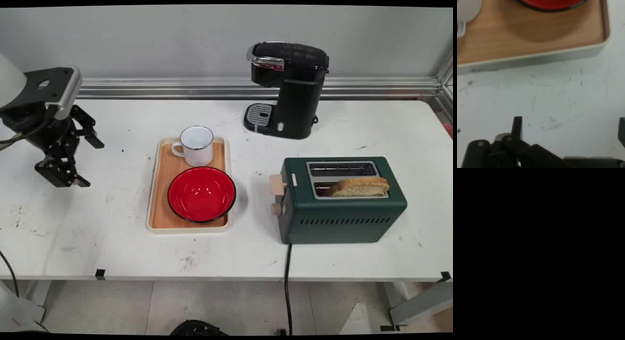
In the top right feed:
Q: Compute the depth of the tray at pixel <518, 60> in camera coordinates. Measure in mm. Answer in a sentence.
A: Seen from the camera, the tray at pixel <518, 60> lies at a depth of 362 mm.
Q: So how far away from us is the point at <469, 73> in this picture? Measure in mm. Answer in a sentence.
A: From where the picture was taken, the point at <469, 73> is about 373 mm away.
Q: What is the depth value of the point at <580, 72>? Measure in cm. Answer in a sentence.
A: Looking through the camera, the point at <580, 72> is about 35.3 cm away.
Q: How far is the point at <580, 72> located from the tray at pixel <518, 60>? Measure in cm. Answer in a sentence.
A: A straight line from the point at <580, 72> to the tray at pixel <518, 60> would be 10.4 cm long.
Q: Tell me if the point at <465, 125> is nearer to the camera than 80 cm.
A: yes
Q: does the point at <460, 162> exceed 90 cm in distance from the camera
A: no
